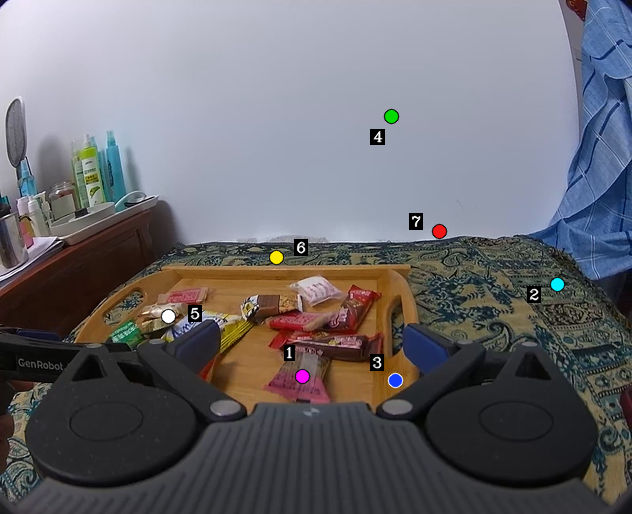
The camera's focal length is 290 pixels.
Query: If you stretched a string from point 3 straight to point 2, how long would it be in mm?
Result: 316 millimeters.
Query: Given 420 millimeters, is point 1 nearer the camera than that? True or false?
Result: True.
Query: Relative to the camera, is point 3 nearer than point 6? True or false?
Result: True.
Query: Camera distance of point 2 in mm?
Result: 310 millimeters.
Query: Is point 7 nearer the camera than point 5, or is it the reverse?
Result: Point 5.
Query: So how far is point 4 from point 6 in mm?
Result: 339 millimeters.
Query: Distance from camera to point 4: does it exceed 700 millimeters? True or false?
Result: False.
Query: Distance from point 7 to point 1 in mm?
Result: 481 millimeters.
